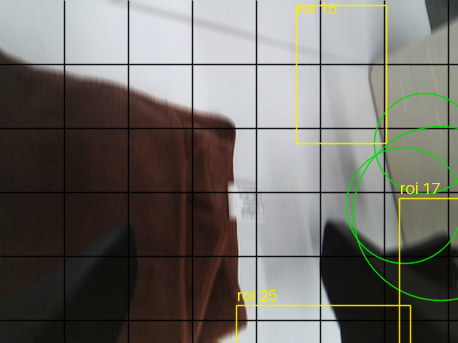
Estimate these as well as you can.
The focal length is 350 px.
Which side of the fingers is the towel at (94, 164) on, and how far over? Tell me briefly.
Roughly 0.073 m left for the towel at (94, 164).

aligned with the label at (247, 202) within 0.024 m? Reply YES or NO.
NO.

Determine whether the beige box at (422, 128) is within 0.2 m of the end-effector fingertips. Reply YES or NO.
NO.

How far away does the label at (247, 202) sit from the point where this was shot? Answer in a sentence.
I'd estimate 0.260 m.

